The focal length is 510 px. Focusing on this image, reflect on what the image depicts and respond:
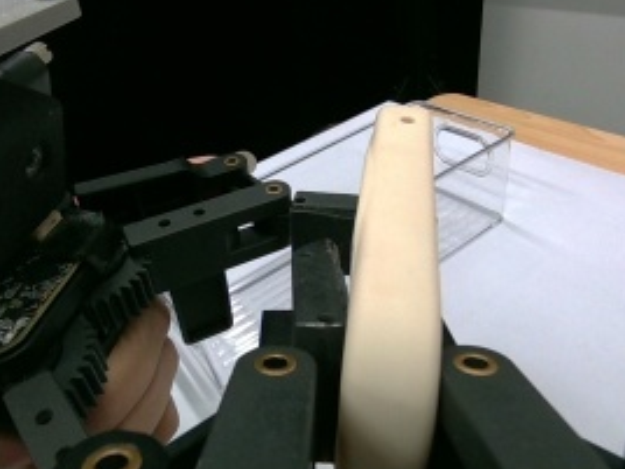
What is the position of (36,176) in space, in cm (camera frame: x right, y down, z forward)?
(-5.6, -1.2, 10.2)

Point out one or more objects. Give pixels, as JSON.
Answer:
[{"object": "case", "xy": [397, 297]}]

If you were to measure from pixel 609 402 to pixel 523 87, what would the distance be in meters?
1.56

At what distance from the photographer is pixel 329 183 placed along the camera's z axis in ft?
1.56

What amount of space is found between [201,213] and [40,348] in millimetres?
56

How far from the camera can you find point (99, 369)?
98 mm

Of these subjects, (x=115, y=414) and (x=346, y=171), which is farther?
(x=346, y=171)

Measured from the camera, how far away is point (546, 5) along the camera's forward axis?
1.46 meters

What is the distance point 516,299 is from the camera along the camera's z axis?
0.33 m

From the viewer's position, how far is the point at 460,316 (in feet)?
1.07

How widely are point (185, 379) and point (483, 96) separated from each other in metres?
1.69

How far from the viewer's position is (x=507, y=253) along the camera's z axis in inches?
14.46

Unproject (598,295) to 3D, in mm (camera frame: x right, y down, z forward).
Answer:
(179, 38, 321)

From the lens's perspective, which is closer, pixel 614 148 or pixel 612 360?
pixel 612 360

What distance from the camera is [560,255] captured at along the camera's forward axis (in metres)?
0.35

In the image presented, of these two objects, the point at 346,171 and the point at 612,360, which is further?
the point at 346,171

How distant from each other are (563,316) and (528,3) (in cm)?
147.0

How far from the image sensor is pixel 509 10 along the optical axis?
5.102ft
